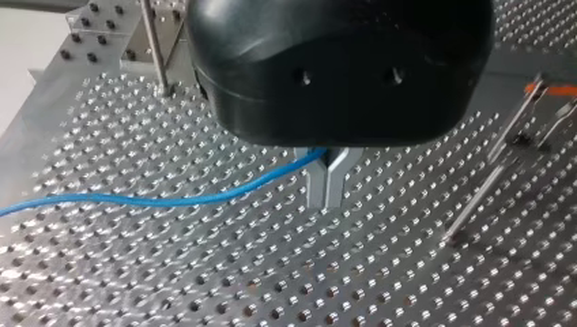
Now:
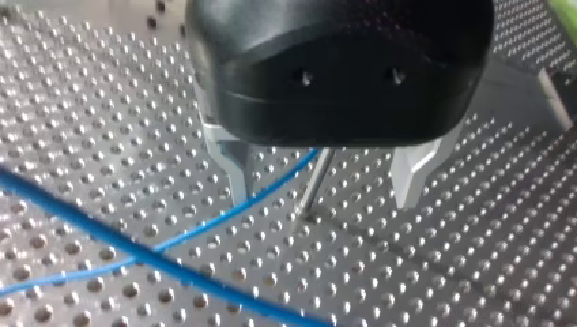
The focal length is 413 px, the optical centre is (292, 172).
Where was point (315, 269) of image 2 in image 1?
[466, 291]
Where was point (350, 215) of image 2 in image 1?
[490, 238]
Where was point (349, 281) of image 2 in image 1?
[502, 299]
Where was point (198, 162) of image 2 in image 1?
[352, 203]
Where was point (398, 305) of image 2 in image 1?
[548, 317]
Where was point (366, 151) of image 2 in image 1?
[493, 174]
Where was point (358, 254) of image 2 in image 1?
[505, 273]
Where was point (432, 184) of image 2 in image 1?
[559, 200]
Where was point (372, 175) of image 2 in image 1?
[502, 197]
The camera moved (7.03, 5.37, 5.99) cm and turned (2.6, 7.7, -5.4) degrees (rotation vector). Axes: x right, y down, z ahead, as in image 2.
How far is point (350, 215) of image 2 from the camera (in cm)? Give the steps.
Match in image 1: (490, 238)
Lens distortion: small
Corrected for the turn = (490, 238) rotated by (-2.6, -7.7, 5.4) degrees = (420, 269)
Parallax in x = 420 - 350 = 70 px
Pixels from centre = 420 - 292 = 128 px
Depth = (focal length · move right - pixels from centre · move ahead) / parallax = (413 · 7.03 - 128 · 5.99) / 70 = (2903.39 - 766.72) / 70 = 2136.67 / 70 = 30.5 cm
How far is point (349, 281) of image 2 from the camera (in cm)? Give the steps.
Match in image 1: (502, 299)
Lens distortion: small
Corrected for the turn = (502, 299) rotated by (-2.6, -7.7, 5.4) degrees = (426, 328)
Parallax in x = 426 - 349 = 77 px
Pixels from centre = 426 - 292 = 134 px
Depth = (focal length · move right - pixels from centre · move ahead) / parallax = (413 · 7.03 - 134 · 5.99) / 77 = (2903.39 - 802.66) / 77 = 2100.73 / 77 = 27.3 cm
